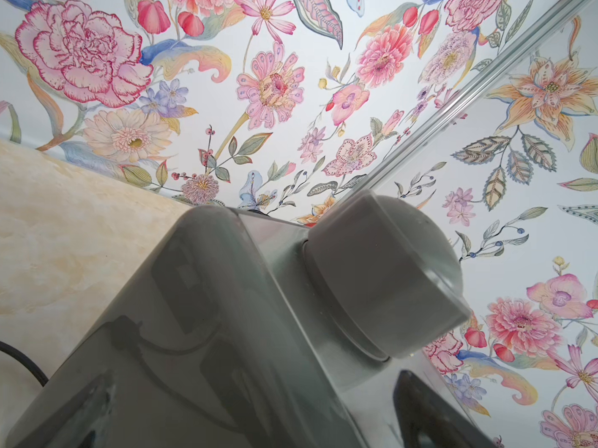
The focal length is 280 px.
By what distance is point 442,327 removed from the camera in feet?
0.456

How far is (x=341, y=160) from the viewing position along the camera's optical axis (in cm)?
81.1

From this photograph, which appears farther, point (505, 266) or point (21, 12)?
point (505, 266)

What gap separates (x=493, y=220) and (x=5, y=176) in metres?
0.955

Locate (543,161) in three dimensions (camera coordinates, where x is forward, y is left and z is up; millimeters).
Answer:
(747, -550, 134)

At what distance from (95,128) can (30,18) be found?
0.489 feet

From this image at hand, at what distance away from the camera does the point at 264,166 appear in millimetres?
678

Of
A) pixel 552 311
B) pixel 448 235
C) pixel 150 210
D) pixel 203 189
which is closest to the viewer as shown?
pixel 150 210

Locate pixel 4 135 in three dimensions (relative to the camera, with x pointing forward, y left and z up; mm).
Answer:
(360, 436, 123)

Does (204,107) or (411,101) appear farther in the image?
(411,101)

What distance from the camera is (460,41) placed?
0.708 meters

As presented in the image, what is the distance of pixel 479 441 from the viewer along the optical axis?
74 millimetres

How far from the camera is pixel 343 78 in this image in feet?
2.012

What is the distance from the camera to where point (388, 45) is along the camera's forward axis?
612 millimetres

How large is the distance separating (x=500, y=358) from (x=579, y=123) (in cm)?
51.4

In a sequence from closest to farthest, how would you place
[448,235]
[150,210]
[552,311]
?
1. [150,210]
2. [552,311]
3. [448,235]

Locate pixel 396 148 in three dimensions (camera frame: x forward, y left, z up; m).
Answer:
(0.901, -0.278, 0.208)

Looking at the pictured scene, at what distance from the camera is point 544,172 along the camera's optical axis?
74.1cm

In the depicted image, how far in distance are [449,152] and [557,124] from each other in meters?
0.208

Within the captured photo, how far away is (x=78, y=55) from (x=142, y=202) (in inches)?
8.77

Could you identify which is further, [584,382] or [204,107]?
[584,382]

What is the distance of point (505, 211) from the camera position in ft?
2.502

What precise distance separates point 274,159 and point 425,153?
470 millimetres
